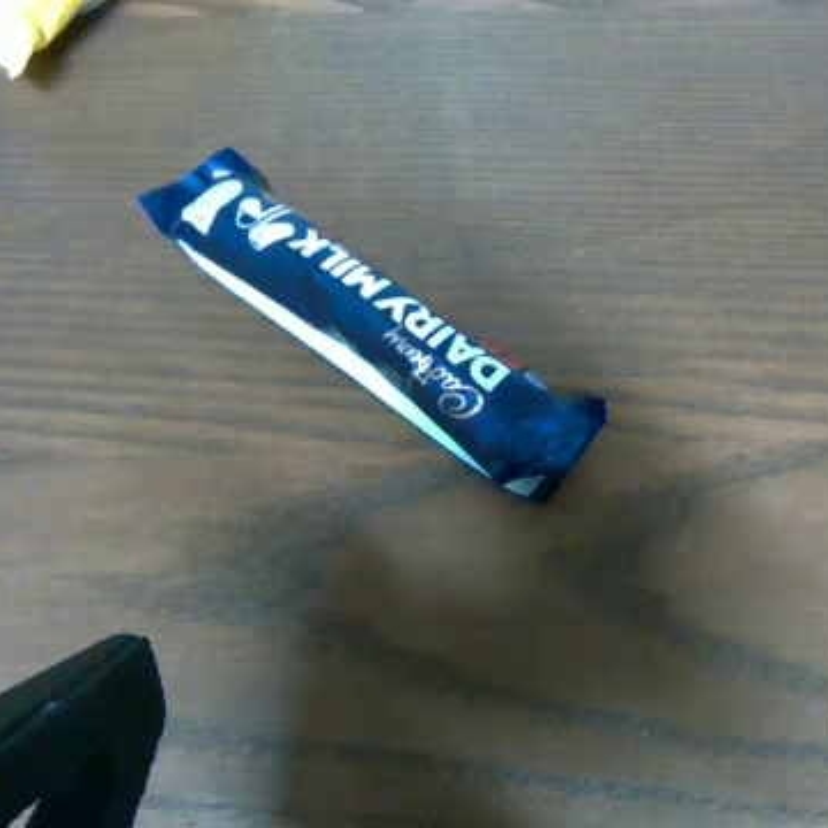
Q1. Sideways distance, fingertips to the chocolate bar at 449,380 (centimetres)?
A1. left by 1.2 centimetres

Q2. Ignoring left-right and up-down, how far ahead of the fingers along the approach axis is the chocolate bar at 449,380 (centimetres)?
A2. roughly 10.7 centimetres

